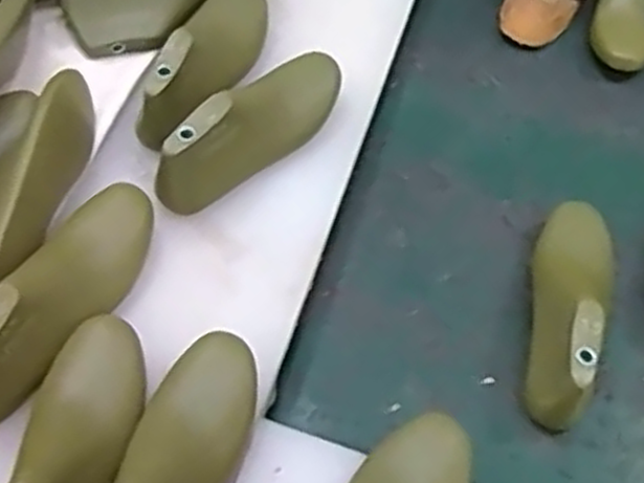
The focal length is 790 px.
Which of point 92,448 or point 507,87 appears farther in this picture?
point 507,87

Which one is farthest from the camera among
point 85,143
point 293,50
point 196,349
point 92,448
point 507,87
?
point 507,87

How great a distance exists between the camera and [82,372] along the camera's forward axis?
590 mm

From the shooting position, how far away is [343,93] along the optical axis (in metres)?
0.798

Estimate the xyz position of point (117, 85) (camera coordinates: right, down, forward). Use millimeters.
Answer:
(-205, -156, 785)

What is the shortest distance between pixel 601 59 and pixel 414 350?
1.502 feet

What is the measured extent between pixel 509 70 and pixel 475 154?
5.67 inches

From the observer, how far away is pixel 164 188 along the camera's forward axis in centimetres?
68.1

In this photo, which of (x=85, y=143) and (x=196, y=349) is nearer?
(x=196, y=349)

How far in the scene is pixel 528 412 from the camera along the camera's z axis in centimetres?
68.7

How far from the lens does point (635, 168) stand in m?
0.864

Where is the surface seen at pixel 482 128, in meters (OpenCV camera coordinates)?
(0.178, -0.126, 0.891)

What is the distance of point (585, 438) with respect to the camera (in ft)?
2.262

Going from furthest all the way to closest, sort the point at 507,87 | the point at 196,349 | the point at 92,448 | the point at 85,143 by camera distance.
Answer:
the point at 507,87 → the point at 85,143 → the point at 196,349 → the point at 92,448

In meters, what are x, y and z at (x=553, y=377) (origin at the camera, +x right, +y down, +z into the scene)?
(0.190, 0.112, 0.662)

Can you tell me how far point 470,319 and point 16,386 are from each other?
1.314 ft

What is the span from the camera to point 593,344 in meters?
0.654

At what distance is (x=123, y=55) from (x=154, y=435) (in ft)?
1.361

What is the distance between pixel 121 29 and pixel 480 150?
0.401 metres

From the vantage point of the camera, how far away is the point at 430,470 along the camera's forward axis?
1.932ft

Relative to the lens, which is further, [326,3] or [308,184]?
[326,3]

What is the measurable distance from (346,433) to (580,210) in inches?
12.49

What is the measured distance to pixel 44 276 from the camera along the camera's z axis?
23.52 inches
